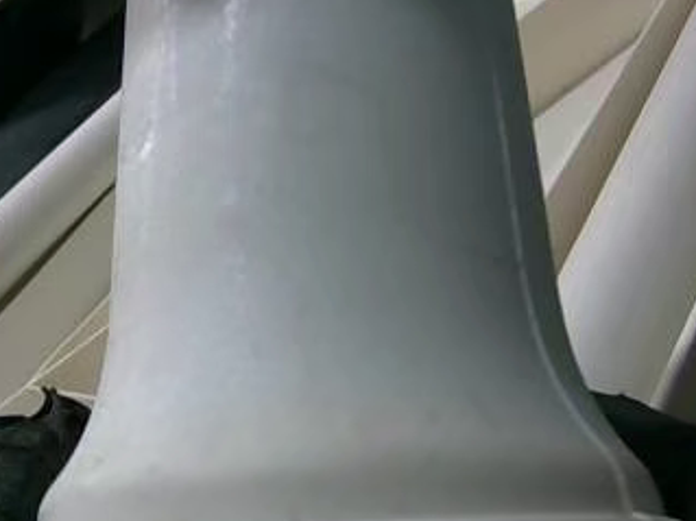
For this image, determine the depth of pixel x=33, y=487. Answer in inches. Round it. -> 3 in, roughly.
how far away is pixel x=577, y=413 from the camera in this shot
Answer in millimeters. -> It's roughly 66 mm from the lens.
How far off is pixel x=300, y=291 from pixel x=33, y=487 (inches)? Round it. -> Approximately 1 in.
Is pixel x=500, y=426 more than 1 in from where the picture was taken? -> yes
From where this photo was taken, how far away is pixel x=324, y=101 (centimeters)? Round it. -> 7 cm, roughly.
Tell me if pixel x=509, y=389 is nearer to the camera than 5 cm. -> no
